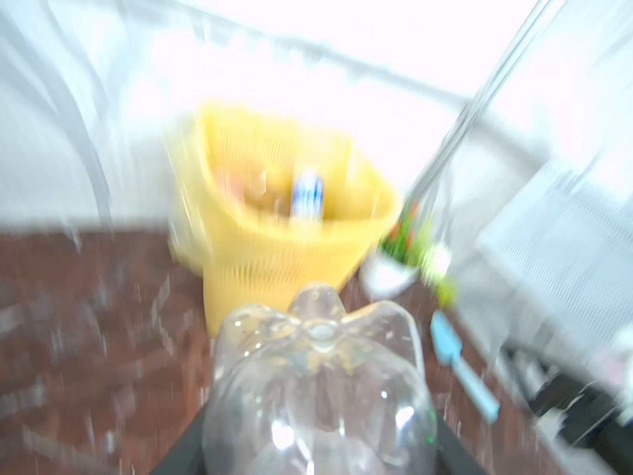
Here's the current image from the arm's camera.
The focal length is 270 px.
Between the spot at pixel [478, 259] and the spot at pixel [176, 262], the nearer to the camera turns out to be the spot at pixel [176, 262].
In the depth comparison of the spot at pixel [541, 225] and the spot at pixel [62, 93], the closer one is the spot at pixel [62, 93].
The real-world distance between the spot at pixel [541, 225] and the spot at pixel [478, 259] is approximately 17 cm.
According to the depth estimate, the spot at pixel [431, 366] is 56 cm from the camera.
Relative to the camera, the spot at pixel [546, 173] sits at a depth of 54 cm.
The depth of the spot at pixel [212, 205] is 24 cm.
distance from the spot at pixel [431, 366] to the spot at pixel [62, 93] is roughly 78 cm
